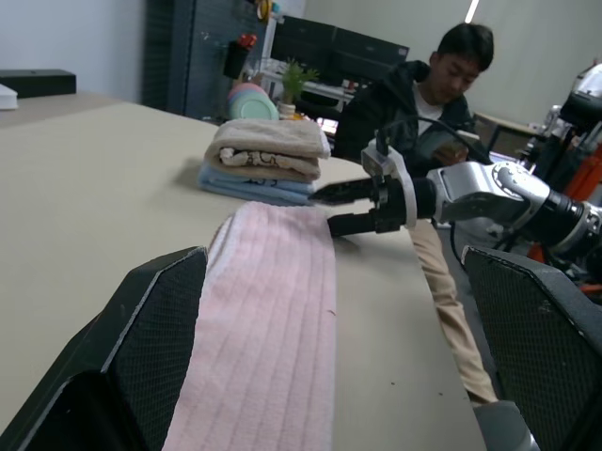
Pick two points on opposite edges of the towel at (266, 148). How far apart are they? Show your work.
True span: about 15.1 cm
Endpoints: (211, 144), (329, 153)
Span in pixels = sqrt((329 - 211)^2 + (153 - 144)^2) = 118 px
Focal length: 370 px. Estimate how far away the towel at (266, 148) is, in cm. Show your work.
Distance from the camera = focal length * true span / span in pixels = 370 * 15.1 / 118 = 47.3 cm
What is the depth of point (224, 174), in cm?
48.4
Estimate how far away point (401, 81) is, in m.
1.277
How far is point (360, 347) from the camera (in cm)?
28.9
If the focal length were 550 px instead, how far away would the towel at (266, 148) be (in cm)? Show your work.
Distance from the camera = focal length * true span / span in pixels = 550 * 15.1 / 118 = 70.4 cm
